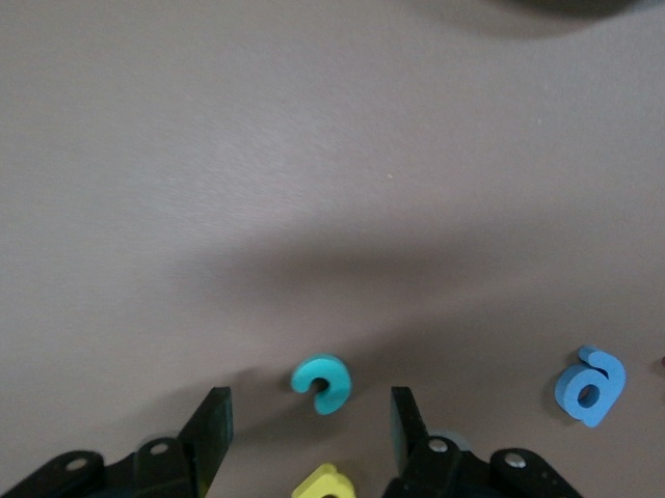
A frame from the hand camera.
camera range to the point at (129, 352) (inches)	7
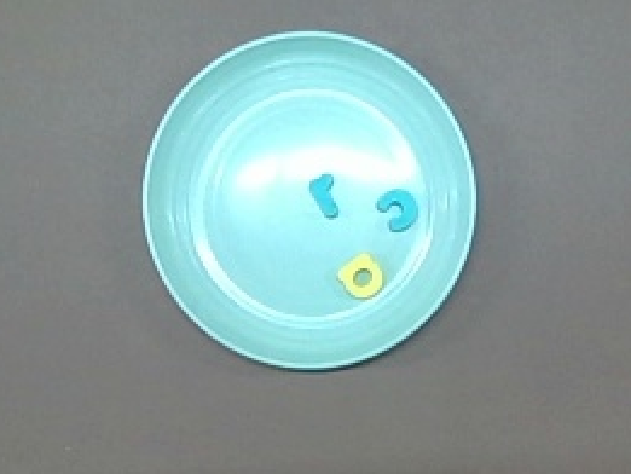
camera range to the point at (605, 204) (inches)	23
